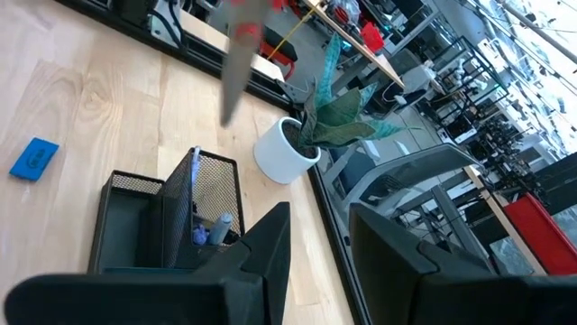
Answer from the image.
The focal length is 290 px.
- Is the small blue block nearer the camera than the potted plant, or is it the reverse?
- The small blue block
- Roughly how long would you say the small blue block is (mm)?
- 40 mm
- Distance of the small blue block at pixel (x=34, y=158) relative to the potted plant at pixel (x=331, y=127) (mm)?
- 332 mm
